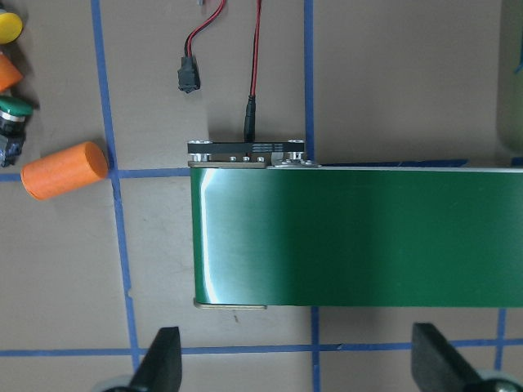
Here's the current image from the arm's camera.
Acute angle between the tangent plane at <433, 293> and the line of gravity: 86 deg
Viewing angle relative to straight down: 11 deg
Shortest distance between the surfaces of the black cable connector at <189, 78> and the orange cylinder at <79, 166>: 12 centimetres
